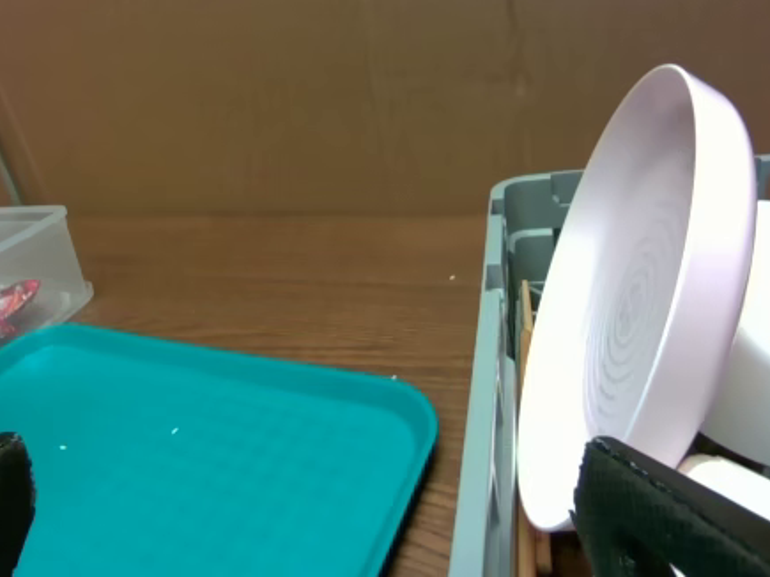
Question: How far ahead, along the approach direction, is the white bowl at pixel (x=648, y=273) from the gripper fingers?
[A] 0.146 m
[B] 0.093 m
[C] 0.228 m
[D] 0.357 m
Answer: A

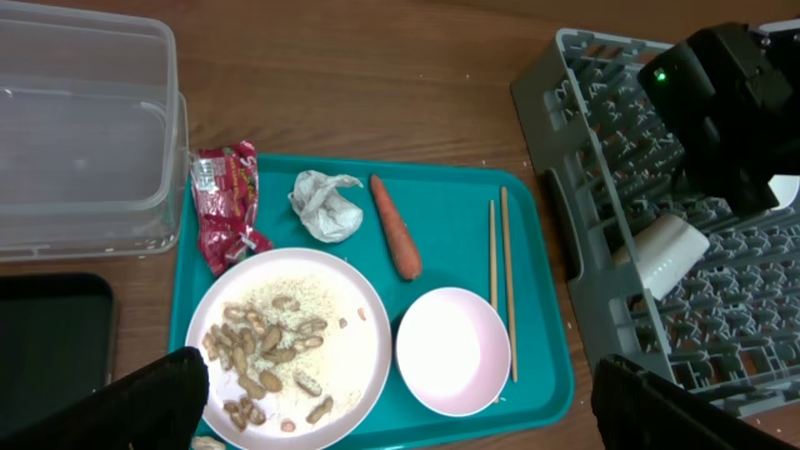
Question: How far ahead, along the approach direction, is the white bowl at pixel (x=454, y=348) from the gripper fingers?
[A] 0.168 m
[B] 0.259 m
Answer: B

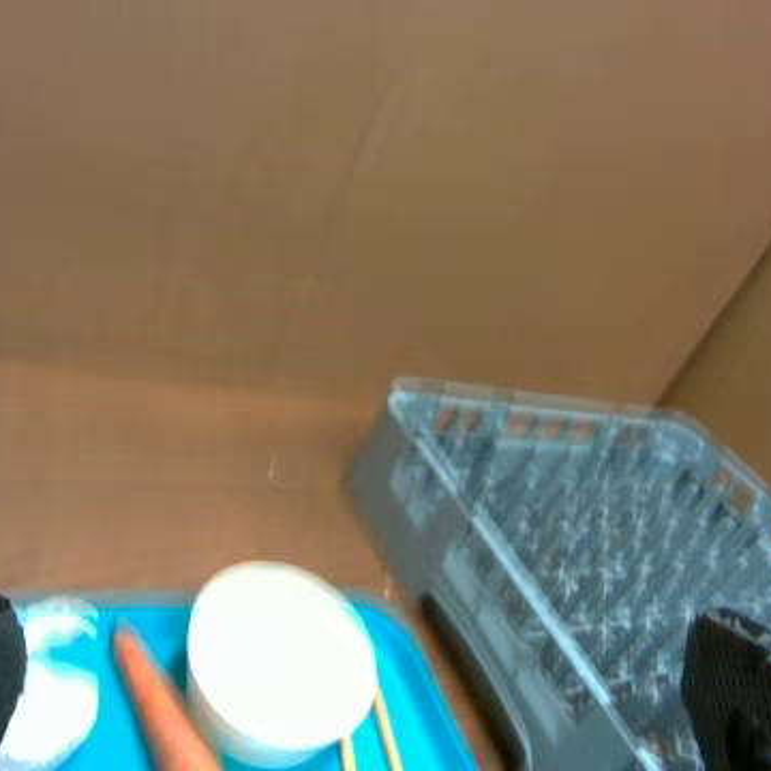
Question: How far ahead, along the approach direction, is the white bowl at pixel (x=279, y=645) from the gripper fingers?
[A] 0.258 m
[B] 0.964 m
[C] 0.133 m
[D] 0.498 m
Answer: A

